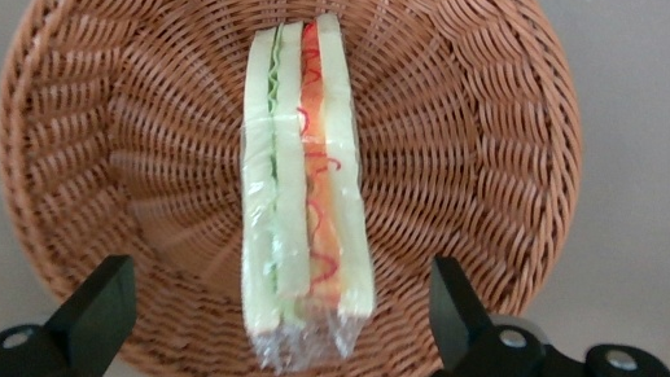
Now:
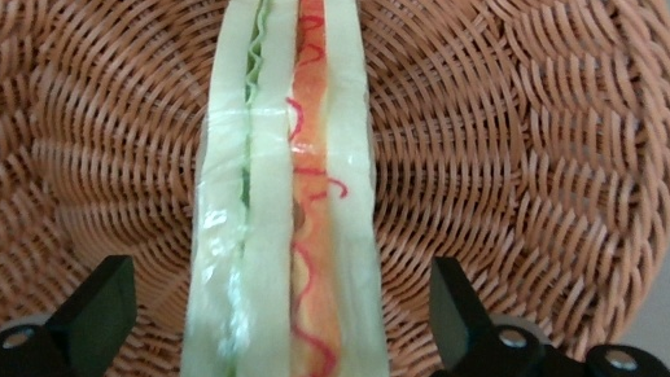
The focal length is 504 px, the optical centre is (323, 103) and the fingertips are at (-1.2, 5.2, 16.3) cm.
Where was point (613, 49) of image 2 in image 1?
[521, 58]
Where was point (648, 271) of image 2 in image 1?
[566, 214]
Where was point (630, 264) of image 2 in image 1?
[552, 211]
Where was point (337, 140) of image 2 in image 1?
[332, 133]
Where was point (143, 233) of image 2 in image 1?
[196, 217]
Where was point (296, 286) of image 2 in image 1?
[311, 226]
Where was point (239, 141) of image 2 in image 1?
[267, 138]
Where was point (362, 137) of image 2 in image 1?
[349, 130]
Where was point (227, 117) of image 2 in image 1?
[258, 123]
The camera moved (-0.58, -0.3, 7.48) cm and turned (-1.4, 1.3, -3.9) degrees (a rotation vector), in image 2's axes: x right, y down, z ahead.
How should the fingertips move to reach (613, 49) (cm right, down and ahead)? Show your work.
In image 1: (521, 58)
Lens distortion: small
With the camera's turn undone = (521, 58) rotated by (1.4, -1.3, 3.9) degrees = (511, 59)
Parallax in x = 511 − 613 = -102 px
Pixels from centre = 511 − 323 = 188 px
Depth = (focal length × move right − pixels from centre × move ahead) ÷ parallax = (504 × (-0.58) − 188 × 7.48) ÷ (-102) = (-292.32 − 1406.24) ÷ (-102) = -1698.56 ÷ (-102) = 16.7 cm
Right of the camera = (x − centre x) × depth ÷ focal length = (613 − 323) × 16.7 ÷ 504 = 9.6 cm
Down from the camera = (y − centre y) × depth ÷ focal length = (49 − 103) × 16.7 ÷ 504 = -1.8 cm
From the fingertips = (right, down, depth) − fingertips = (9.6, -1.8, 16.7) − (-1.2, 5.2, 16.3) = (10.8, -7.0, 0.4) cm
Between the fingers? no
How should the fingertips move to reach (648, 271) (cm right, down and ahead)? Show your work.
In image 1: (566, 214)
Lens distortion: small
With the camera's turn undone = (566, 214) rotated by (1.4, -1.3, 3.9) degrees = (543, 216)
Parallax in x = 543 − 648 = -105 px
Pixels from centre = 543 − 323 = 220 px
Depth = (focal length × move right − pixels from centre × move ahead) ÷ parallax = (504 × (-0.58) − 220 × 7.48) ÷ (-105) = (-292.32 − 1645.6) ÷ (-105) = -1937.92 ÷ (-105) = 18.5 cm
Right of the camera = (x − centre x) × depth ÷ focal length = (648 − 323) × 18.5 ÷ 504 = 11.9 cm
Down from the camera = (y − centre y) × depth ÷ focal length = (271 − 103) × 18.5 ÷ 504 = 6.2 cm
From the fingertips = (right, down, depth) − fingertips = (11.9, 6.2, 18.5) − (-1.2, 5.2, 16.3) = (13.1, 1.0, 2.2) cm
Between the fingers? no
